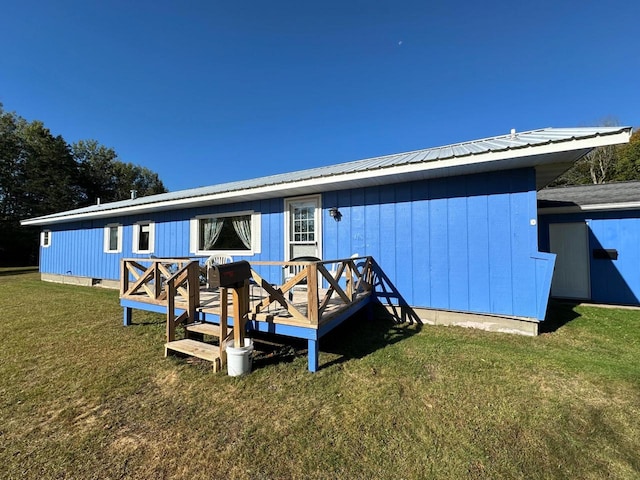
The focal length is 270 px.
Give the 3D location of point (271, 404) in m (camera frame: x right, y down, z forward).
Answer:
(-0.46, 1.56, 2.52)

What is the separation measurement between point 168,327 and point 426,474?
3389mm

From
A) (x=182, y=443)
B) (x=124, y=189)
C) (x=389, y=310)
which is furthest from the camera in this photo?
(x=124, y=189)

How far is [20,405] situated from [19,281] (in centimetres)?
1378

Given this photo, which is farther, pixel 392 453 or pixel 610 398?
pixel 610 398

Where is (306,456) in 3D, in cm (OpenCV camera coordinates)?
(-10, 153, 188)

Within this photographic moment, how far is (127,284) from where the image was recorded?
16.9ft

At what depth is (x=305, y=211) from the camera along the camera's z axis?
6.12m

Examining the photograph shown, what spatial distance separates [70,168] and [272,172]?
2720 centimetres

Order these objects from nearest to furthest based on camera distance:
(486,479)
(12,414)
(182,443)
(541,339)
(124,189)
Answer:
1. (486,479)
2. (182,443)
3. (12,414)
4. (541,339)
5. (124,189)

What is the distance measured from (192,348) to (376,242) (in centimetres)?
360

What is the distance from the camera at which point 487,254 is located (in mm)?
4367

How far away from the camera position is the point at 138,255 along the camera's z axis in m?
8.84

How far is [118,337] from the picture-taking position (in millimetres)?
4359

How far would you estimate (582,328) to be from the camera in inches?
170

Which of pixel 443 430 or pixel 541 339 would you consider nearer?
pixel 443 430

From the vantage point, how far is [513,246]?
4.19m

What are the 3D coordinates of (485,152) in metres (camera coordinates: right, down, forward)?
(2.41, -1.27, 3.87)

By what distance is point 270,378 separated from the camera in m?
3.00

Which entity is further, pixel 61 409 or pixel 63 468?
pixel 61 409

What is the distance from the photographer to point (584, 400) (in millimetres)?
2434

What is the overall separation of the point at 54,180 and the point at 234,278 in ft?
104

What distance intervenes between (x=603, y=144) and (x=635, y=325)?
328 cm
